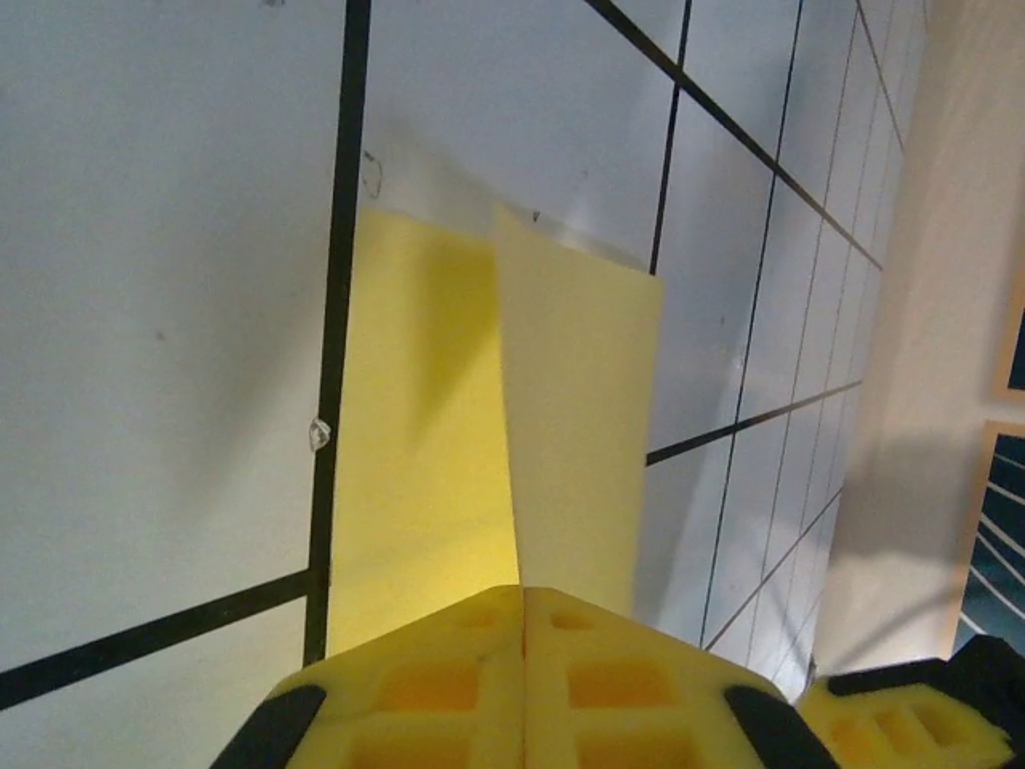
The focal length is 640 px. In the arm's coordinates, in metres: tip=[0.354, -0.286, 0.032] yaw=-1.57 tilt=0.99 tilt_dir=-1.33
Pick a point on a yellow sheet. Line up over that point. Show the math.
Yellow sheet: at (478, 407)
Spot straight below the gripper: (412, 575)
Offset right in the image ≈ 0.018 m
Offset up in the image ≈ 0.025 m
Image right, in the arm's axes = (cos(yaw), sin(yaw)) = (cos(-1.57), sin(-1.57)) = (0.001, -1.000)
Image up, in the arm's axes = (-sin(yaw), cos(yaw)) = (1.000, 0.001)
Move = offset right × image right + offset up × image up = 0.018 × (0.001, -1.000) + 0.025 × (1.000, 0.001) = (0.025, -0.018) m
Goal = tip + move = (0.354, -0.286) + (0.025, -0.018) = (0.379, -0.304) m
Length of the move = √(0.025² + (-0.018)²) = 0.031 m
Lined up before moving (within 0.02 m)? 0.031 ≥ 0.02, so no
